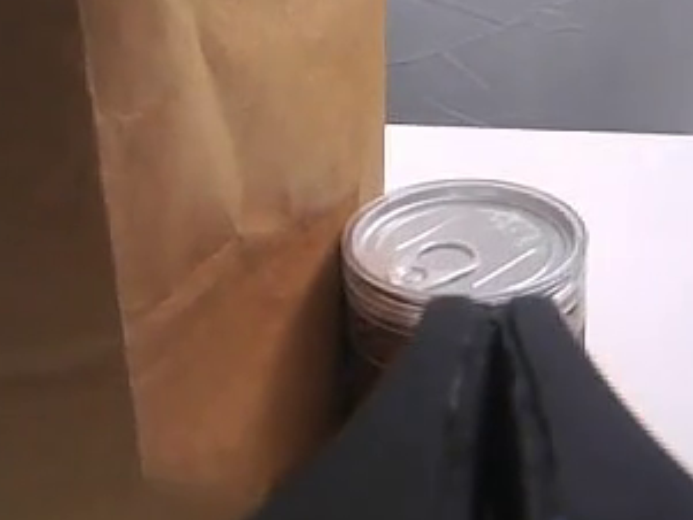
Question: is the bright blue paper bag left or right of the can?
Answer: Left, but the bag is brown

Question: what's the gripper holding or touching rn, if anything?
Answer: Can't tell for sure; its tips are right at the can

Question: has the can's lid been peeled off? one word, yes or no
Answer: No

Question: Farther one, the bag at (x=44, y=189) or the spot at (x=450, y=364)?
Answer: the bag at (x=44, y=189)

